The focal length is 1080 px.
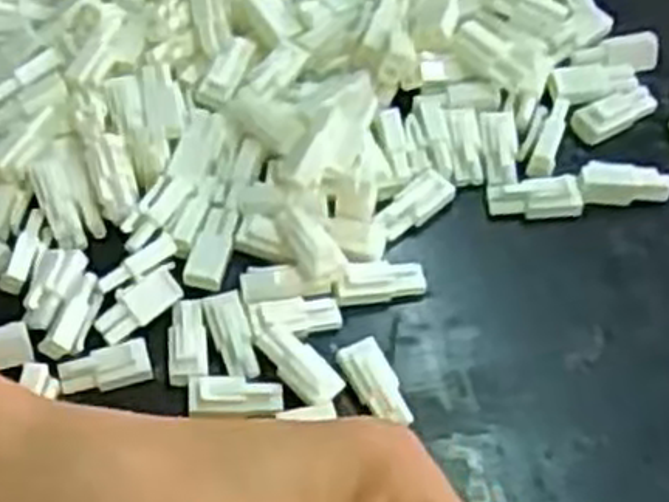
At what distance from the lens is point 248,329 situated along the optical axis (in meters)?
0.293

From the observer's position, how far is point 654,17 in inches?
14.50

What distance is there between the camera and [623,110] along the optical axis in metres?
0.347

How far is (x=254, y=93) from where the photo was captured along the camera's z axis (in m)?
0.327

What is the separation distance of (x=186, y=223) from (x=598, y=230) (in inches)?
4.67

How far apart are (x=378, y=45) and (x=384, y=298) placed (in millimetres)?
80

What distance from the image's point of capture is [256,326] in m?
0.293

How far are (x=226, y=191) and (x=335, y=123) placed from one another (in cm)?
3.7

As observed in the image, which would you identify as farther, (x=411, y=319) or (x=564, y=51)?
(x=564, y=51)

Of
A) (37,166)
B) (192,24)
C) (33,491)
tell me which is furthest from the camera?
(192,24)

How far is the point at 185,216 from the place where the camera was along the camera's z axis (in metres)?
0.308

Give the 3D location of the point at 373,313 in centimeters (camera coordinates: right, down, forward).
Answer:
(1.0, 1.8, 31.0)

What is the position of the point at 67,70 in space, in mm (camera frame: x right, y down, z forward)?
(-81, -55, 322)

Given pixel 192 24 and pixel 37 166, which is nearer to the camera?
pixel 37 166

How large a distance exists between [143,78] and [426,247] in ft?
0.329

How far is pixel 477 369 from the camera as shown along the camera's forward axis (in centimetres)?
30.1

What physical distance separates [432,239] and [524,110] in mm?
52

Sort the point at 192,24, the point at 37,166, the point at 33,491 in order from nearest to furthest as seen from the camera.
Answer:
the point at 33,491
the point at 37,166
the point at 192,24

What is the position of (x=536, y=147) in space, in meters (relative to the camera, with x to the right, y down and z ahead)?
(0.057, -0.030, 0.330)

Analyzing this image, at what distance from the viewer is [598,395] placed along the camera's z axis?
29.9 cm

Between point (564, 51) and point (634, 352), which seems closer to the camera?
point (634, 352)

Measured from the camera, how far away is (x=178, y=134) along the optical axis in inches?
12.60

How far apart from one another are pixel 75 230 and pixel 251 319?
0.058 m
